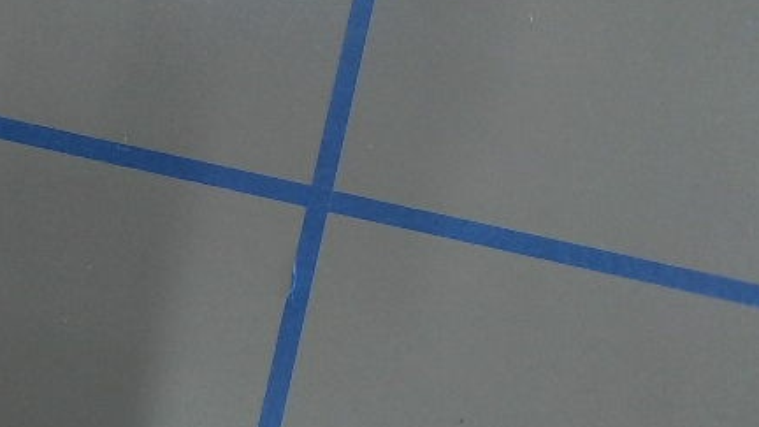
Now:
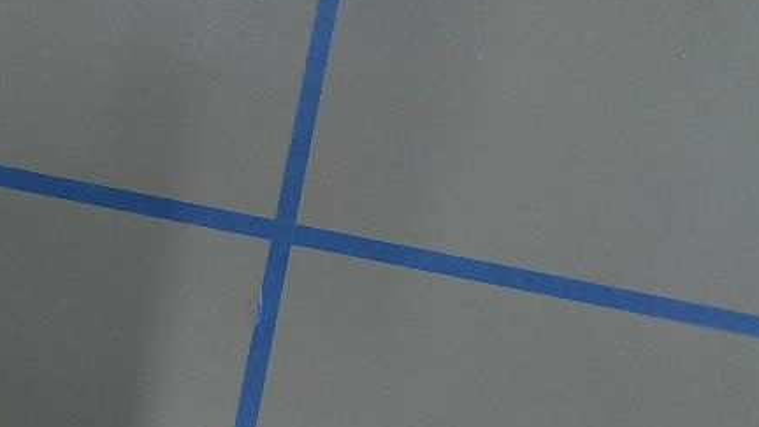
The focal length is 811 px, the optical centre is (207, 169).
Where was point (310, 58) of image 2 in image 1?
[352, 16]
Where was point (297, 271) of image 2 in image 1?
[334, 240]
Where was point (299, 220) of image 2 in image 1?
[337, 186]
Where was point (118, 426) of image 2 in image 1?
[143, 395]
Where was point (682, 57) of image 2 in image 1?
[746, 23]
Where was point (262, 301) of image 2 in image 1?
[296, 270]
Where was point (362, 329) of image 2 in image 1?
[400, 301]
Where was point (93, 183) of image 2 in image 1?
[122, 143]
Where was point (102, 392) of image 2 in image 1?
[128, 361]
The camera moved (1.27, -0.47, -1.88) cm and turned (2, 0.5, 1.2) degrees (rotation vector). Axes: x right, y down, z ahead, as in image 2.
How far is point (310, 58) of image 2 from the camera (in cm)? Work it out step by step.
In image 1: (352, 16)
Lens distortion: small
Without the rotation = (352, 16) rotated by (-2, -0.5, -1.2) degrees = (341, 42)
Disparity in x = 341 - 310 = 31 px
Pixels from centre = 341 - 207 = 134 px
Depth = (focal length · move right - pixels from centre · move ahead) / disparity = (811 · 1.27 - 134 · (-1.88)) / 31 = (1029.97 - (-251.92)) / 31 = 1281.89 / 31 = 41.4 cm
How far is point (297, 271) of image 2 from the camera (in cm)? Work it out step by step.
In image 1: (334, 240)
Lens distortion: small
Without the rotation = (334, 240) rotated by (-2, -0.5, -1.2) degrees = (329, 266)
Disparity in x = 329 - 297 = 32 px
Pixels from centre = 329 - 207 = 122 px
Depth = (focal length · move right - pixels from centre · move ahead) / disparity = (811 · 1.27 - 122 · (-1.88)) / 32 = (1029.97 - (-229.36)) / 32 = 1259.33 / 32 = 39.4 cm
